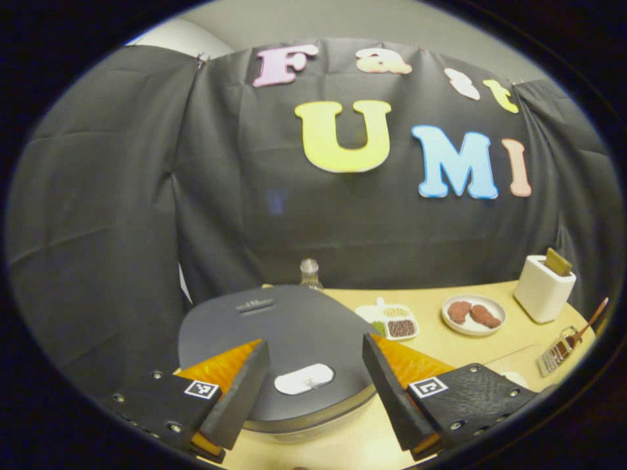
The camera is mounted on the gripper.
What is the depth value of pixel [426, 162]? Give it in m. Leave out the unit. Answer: 0.65
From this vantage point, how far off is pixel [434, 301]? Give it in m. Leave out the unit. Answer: 0.60
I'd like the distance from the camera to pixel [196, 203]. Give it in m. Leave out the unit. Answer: 0.72
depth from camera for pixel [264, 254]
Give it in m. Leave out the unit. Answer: 0.77
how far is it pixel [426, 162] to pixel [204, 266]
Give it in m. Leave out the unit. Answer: 0.97
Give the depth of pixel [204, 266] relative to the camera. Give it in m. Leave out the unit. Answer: 0.75
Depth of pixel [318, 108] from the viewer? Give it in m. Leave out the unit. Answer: 0.66
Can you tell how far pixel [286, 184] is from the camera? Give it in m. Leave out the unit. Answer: 0.71
